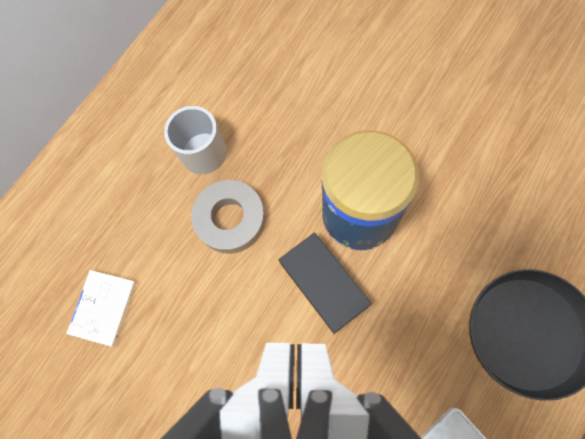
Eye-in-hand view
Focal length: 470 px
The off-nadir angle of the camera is 17 deg.
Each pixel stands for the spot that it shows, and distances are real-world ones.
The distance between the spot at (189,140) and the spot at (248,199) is 0.101 m.
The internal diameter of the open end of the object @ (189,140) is 0.043 m.
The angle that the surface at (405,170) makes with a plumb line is 90 deg.
